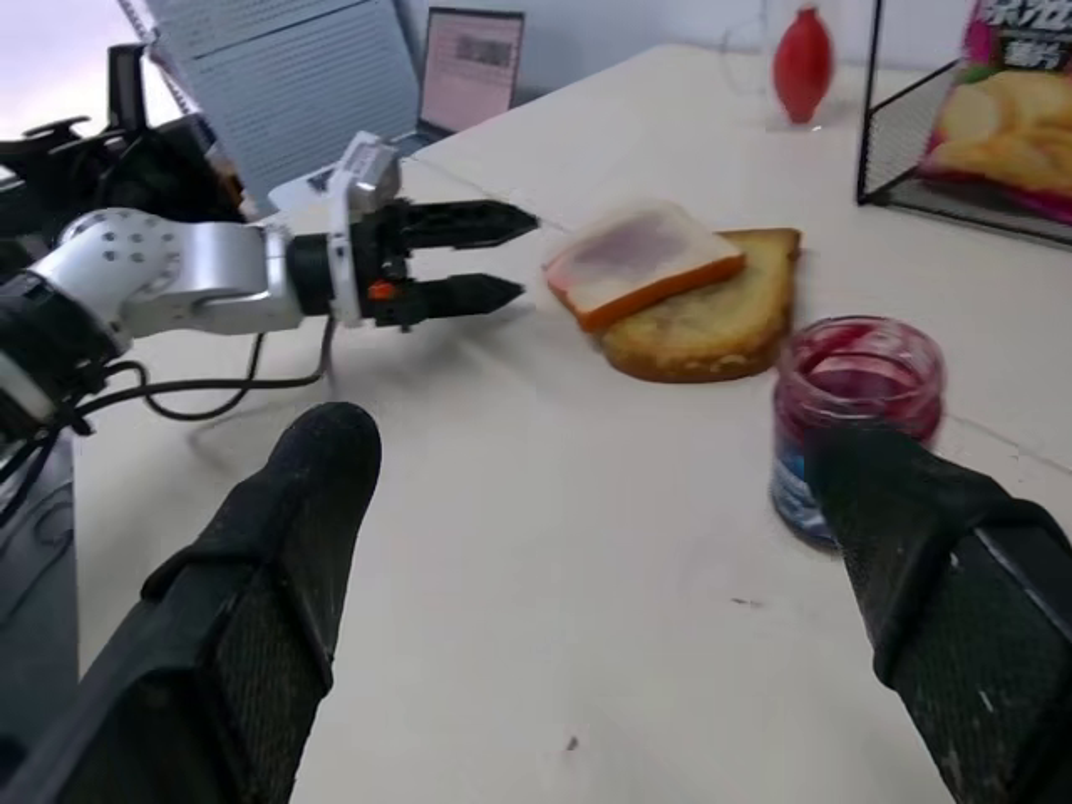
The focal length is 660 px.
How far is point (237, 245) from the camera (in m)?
0.358
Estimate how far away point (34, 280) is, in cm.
31.7
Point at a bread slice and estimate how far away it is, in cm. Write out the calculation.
Position in the image: (645, 255)
Edge pixels: (554, 294), (707, 231)
Size in pixels = √((707 − 554)² + (294 − 231)²) = 165 px
True size ≈ 10.5 cm
Distance from the camera = focal length × true size / size in pixels = 660 × 10.5 / 165 = 42.0 cm
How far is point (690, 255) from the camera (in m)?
0.397
